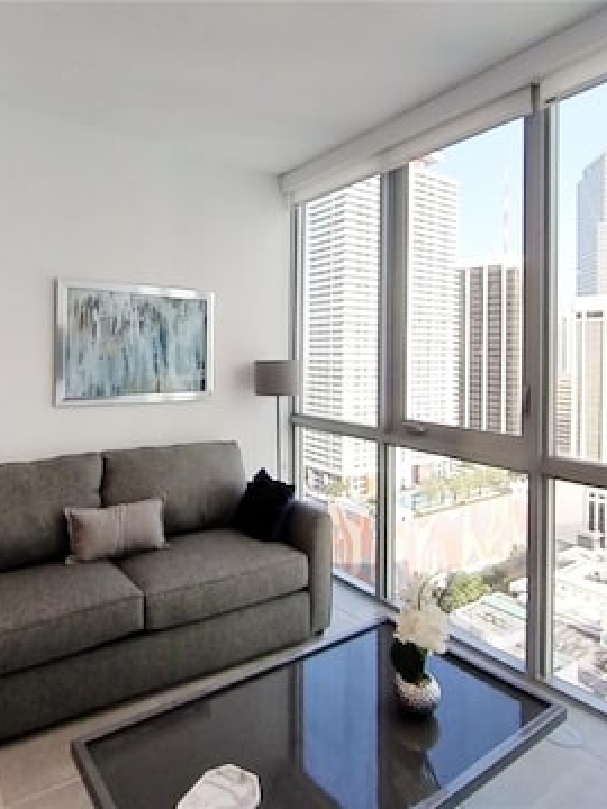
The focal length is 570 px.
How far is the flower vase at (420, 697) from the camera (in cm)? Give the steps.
Edges: (394, 693), (441, 693)
Real size ≈ 13.9 cm
Size in the image = 441 − 394 = 47 px
Depth = focal length × real size / size in the image = 570 × 13.9 / 47 = 168.6 cm
